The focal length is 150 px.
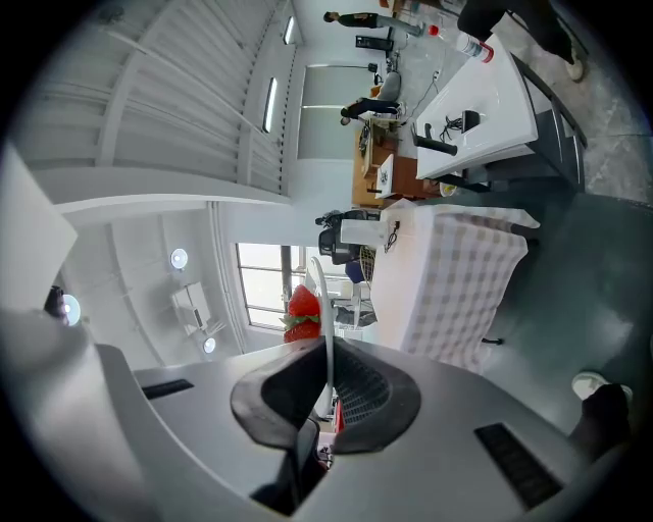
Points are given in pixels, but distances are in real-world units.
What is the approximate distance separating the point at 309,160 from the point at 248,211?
2276 mm

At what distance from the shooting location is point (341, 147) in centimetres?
361.3

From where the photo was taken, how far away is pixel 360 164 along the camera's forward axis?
142.38 inches

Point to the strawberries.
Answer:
(301,310)

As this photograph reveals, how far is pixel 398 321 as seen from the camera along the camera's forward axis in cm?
56.1

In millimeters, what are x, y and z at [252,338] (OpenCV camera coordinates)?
(-2985, 3039, 5237)

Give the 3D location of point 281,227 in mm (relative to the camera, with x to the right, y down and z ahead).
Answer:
(-1371, -937, 4201)

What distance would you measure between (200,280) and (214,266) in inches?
28.69

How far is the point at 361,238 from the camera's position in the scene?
0.831 meters

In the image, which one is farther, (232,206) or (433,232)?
(232,206)

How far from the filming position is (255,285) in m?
5.043

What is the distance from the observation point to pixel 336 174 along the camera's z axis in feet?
12.446

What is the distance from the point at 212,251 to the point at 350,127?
5321mm

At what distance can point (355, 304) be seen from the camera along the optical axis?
1742 millimetres

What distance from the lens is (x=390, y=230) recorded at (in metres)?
0.763

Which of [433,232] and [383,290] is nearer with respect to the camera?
[433,232]

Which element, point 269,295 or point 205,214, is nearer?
point 205,214

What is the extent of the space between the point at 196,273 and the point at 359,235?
5260mm
